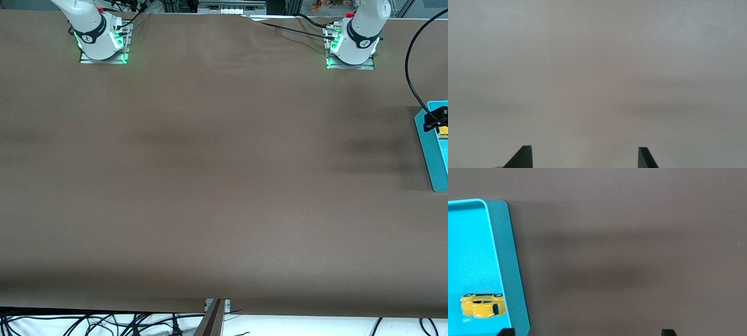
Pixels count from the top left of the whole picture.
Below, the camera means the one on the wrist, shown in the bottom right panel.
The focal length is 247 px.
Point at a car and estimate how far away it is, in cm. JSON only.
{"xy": [483, 306], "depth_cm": 51.4}
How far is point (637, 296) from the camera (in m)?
0.540
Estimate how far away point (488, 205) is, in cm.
39.4
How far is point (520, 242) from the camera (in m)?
0.520
